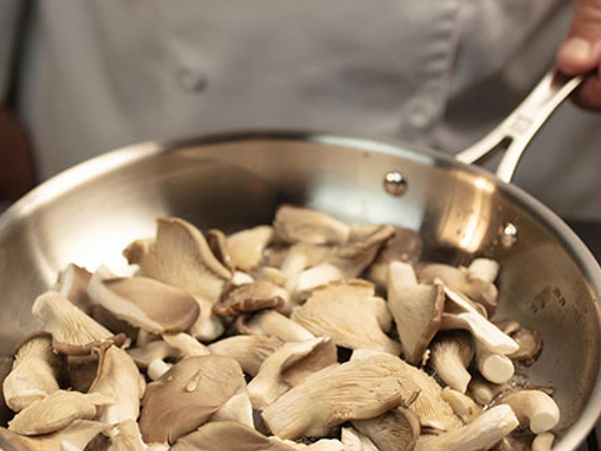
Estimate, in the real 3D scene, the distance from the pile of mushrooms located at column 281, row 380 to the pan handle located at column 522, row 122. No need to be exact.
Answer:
8 inches.
